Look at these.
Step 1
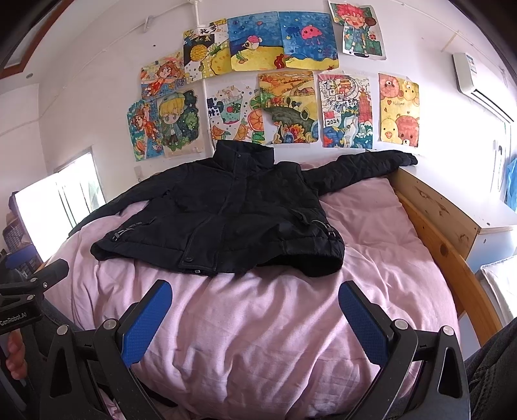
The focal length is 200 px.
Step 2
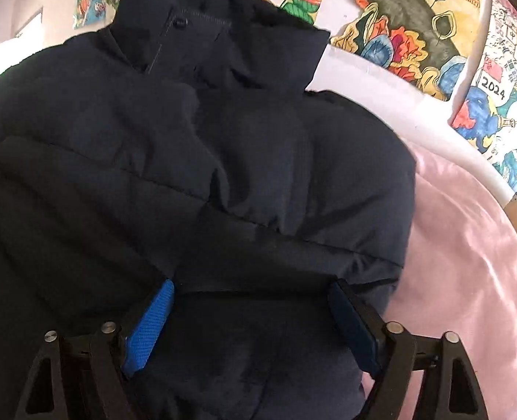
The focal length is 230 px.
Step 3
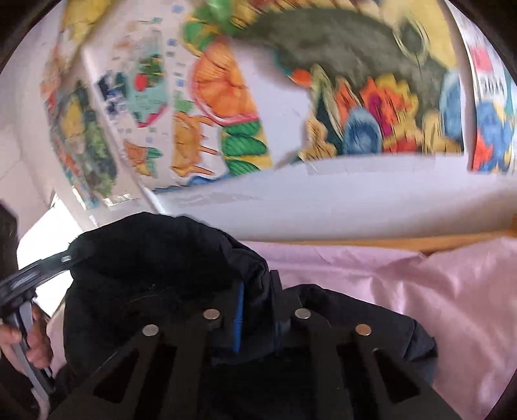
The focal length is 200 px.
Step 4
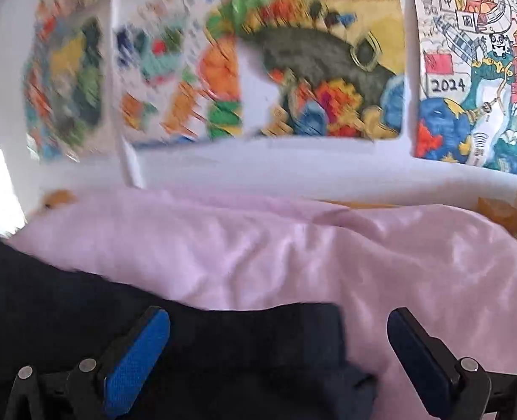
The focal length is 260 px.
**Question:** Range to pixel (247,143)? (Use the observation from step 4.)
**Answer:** approximately 0.425 m

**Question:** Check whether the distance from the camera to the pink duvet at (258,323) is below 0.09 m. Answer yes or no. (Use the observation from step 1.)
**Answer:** no

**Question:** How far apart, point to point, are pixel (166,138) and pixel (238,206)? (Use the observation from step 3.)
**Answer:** approximately 0.150 m

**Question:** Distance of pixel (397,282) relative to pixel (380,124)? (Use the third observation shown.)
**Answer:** approximately 0.174 m

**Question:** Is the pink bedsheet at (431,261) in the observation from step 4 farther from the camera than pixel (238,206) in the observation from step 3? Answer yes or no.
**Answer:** no

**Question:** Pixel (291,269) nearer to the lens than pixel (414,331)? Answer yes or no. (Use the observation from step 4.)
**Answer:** no

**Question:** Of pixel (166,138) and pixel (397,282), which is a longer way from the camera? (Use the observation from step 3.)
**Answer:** pixel (166,138)

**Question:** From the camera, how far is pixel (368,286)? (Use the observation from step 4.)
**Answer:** approximately 0.232 m

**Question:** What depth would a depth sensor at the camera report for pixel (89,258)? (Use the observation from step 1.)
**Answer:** approximately 0.311 m

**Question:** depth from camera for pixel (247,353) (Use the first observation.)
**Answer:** approximately 0.177 m

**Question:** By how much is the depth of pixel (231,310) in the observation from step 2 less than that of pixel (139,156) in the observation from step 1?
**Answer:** 0.900 m

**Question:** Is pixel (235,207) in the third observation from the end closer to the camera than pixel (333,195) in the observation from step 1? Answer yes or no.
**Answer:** yes

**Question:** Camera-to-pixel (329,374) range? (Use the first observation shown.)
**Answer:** approximately 0.143 m

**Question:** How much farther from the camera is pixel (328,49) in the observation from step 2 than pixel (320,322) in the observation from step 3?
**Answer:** 0.210 m

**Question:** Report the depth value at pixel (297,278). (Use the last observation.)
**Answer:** approximately 0.267 m

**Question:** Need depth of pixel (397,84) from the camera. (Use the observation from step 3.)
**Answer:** approximately 0.126 m

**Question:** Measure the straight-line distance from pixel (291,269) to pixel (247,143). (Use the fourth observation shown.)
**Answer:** approximately 0.234 m

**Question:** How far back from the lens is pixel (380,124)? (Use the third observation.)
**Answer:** approximately 0.165 m

